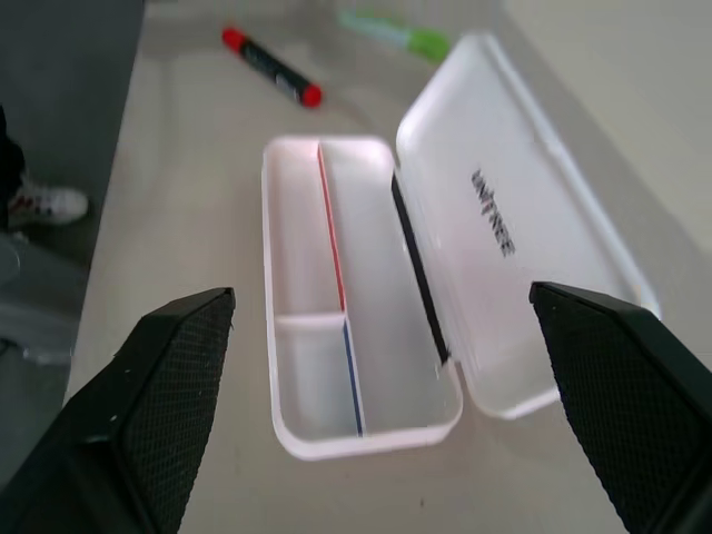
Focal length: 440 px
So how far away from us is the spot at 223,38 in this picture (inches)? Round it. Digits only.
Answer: 15
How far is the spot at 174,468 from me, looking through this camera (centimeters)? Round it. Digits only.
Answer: 7
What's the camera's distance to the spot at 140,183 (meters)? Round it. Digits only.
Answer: 0.29
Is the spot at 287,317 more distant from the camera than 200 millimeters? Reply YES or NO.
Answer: YES
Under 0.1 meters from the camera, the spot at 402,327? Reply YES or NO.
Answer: NO
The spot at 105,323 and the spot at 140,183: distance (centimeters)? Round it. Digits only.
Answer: 11
